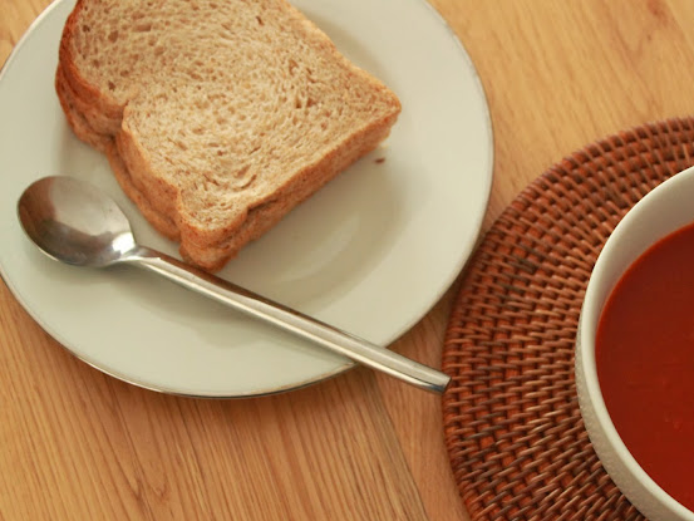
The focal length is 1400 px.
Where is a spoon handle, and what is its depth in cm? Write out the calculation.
Pixel: (290, 319)
Endpoints: (132, 254), (446, 387)
Size in pixels = √((446 − 132)² + (387 − 254)²) = 341 px
Physical size ≈ 13.7 cm
Distance = focal length × physical size / size in pixels = 1400 × 13.7 / 341 = 56.2 cm
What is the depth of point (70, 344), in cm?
55.2
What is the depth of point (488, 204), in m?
0.595
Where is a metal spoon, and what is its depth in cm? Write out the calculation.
Pixel: (112, 240)
Endpoints: (21, 198), (443, 387)
Size in pixels = √((443 − 21)² + (387 − 198)²) = 462 px
Physical size ≈ 18.9 cm
Distance = focal length × physical size / size in pixels = 1400 × 18.9 / 462 = 57.3 cm
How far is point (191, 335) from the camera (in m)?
0.563
